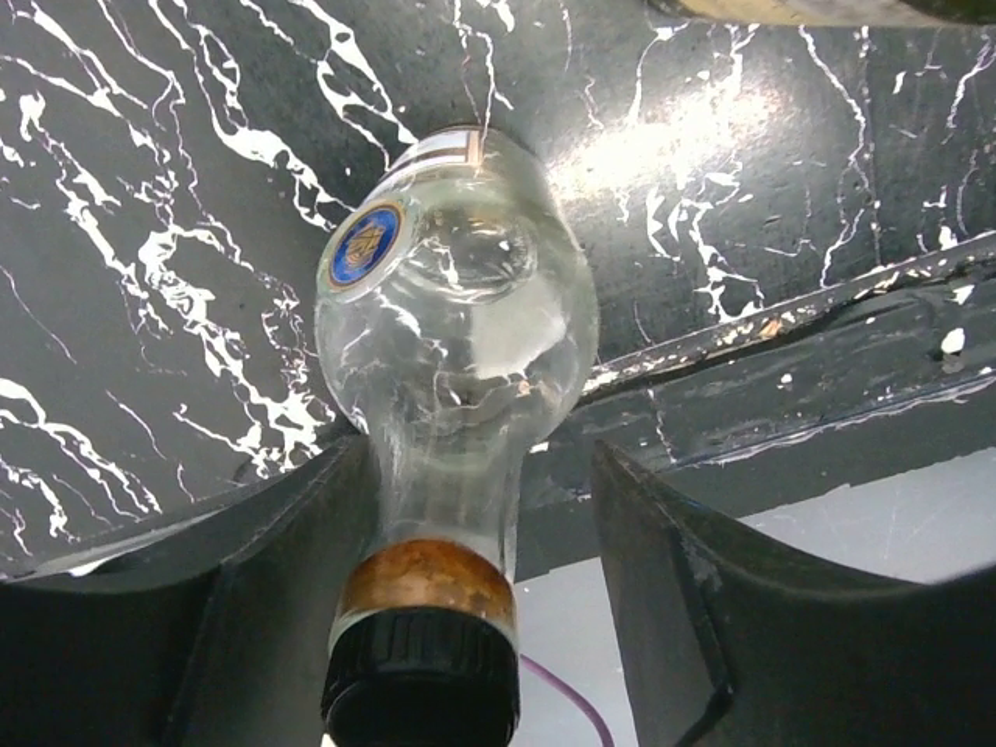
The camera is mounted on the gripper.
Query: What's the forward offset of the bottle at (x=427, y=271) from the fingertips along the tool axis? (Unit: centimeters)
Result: Around 4.6 centimeters forward.
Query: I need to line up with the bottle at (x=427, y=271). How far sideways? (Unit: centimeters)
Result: Best guess: 1.4 centimeters to the left.
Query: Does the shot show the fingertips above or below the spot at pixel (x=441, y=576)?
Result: The fingertips appear above the spot at pixel (x=441, y=576) in the shot.
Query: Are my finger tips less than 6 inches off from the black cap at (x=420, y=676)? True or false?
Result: true
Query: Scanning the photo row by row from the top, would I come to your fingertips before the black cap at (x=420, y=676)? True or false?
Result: True.
